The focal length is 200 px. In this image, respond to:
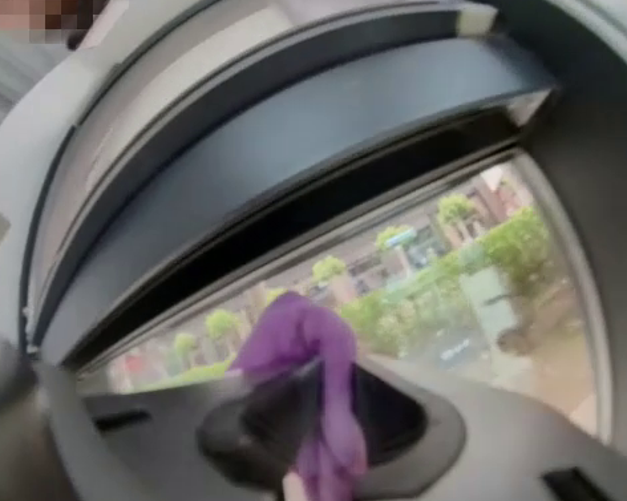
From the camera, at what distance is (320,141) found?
3.07 inches

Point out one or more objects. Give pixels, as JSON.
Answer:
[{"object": "glass", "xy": [477, 258]}]

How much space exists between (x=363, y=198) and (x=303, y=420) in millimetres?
126

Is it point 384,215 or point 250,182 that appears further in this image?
point 384,215

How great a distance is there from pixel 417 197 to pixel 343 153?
0.084 metres

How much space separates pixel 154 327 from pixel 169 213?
129 mm

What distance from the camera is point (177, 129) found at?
9.4 cm

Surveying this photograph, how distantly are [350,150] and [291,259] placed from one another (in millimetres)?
88

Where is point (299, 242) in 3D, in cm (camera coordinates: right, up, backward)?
(-0.9, 0.5, -13.2)

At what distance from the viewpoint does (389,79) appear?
0.076m

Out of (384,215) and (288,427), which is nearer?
(288,427)

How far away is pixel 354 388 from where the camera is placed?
9.2cm

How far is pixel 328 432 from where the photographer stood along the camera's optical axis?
8.7 cm

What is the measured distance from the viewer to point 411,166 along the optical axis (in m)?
0.110

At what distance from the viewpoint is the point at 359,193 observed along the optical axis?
0.115 metres

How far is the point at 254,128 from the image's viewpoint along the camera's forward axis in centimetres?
8.9

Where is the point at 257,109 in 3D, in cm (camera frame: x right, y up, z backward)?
(-3.0, 7.3, -9.2)

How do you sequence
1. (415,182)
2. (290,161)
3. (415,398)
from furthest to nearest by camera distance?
(415,182)
(290,161)
(415,398)
